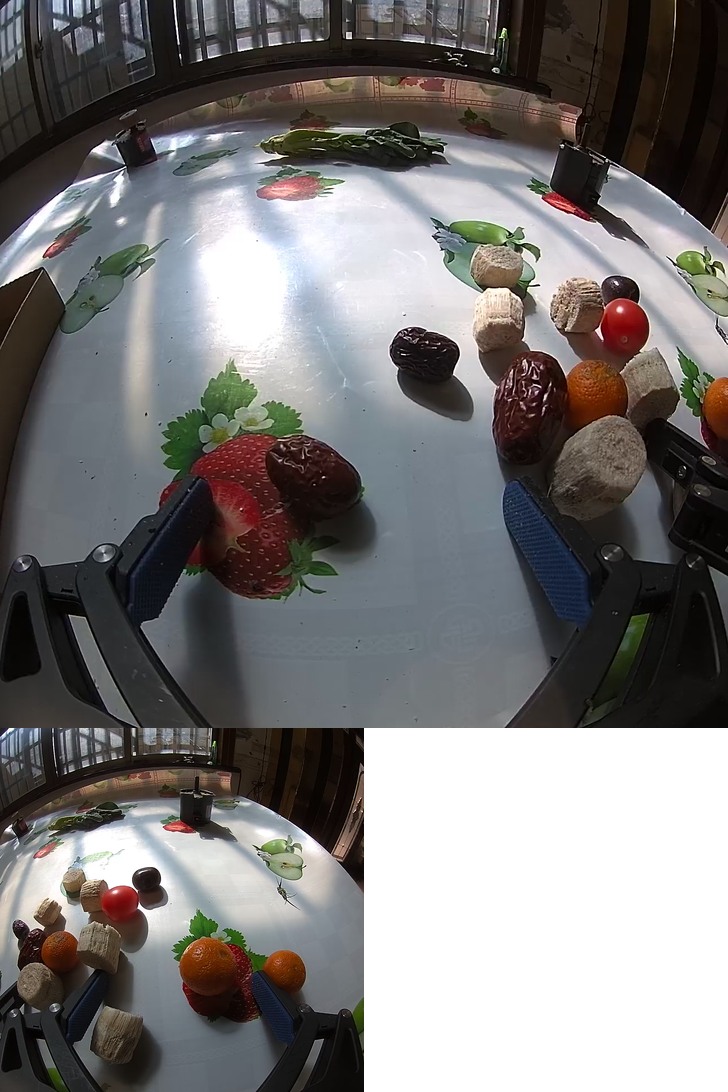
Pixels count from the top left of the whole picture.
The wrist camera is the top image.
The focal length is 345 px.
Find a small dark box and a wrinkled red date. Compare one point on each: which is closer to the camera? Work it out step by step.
Small dark box: pixel (136, 147), depth ≈ 36.4 cm
Wrinkled red date: pixel (312, 475), depth ≈ 9.6 cm
Comparison: 9.6 < 36.4
Closer: wrinkled red date
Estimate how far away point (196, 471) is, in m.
0.113
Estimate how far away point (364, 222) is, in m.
0.212
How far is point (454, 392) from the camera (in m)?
0.134
